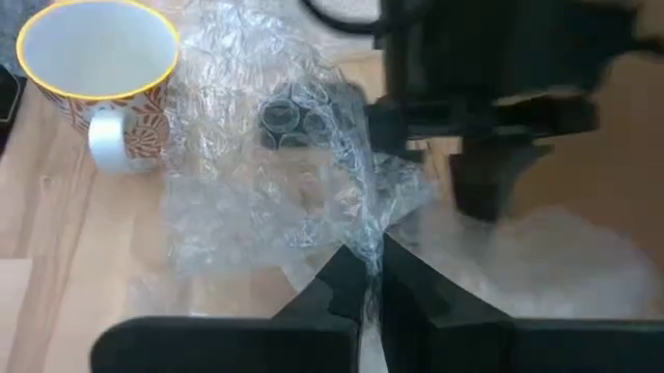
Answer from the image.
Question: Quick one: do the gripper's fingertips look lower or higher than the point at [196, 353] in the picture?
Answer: higher

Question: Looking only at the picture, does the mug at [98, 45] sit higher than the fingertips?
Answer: yes

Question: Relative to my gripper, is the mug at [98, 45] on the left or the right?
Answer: left

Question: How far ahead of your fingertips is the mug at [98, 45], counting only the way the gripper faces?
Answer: 12.8 cm

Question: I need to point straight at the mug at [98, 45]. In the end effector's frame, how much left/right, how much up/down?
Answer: 15.6 cm to the left, then 6.6 cm up

